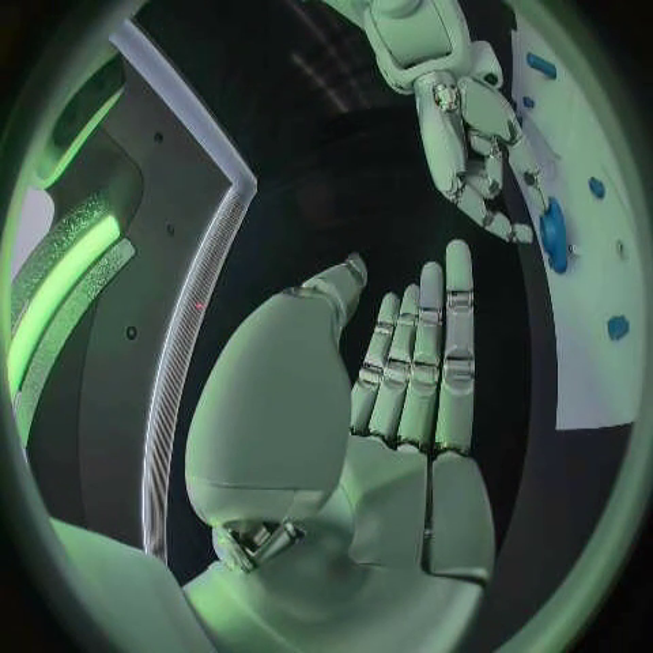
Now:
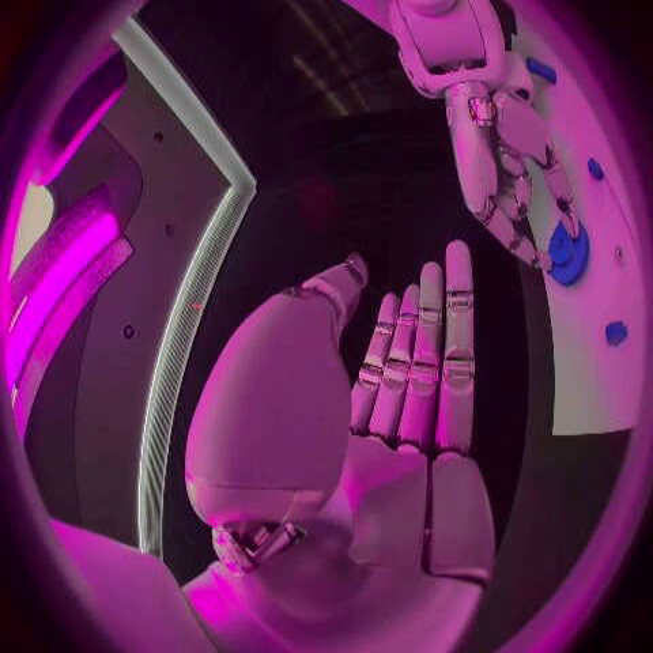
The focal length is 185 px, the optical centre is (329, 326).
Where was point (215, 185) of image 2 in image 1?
[216, 185]
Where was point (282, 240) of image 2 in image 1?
[282, 239]
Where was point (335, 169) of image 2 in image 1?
[335, 167]
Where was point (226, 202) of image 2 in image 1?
[227, 201]
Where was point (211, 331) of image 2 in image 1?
[213, 330]
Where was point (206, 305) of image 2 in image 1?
[208, 305]
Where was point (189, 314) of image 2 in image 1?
[192, 314]
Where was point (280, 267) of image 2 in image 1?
[281, 266]
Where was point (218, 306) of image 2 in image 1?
[219, 306]
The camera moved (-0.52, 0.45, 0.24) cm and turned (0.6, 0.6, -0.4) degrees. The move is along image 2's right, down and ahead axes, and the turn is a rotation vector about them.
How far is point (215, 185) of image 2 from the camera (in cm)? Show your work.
In image 1: (216, 185)
Lens distortion: too large to triangulate
Estimated depth: about 131.9 cm
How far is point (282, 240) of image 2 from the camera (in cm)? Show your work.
In image 1: (282, 239)
Lens distortion: too large to triangulate
Estimated depth: about 100.0 cm
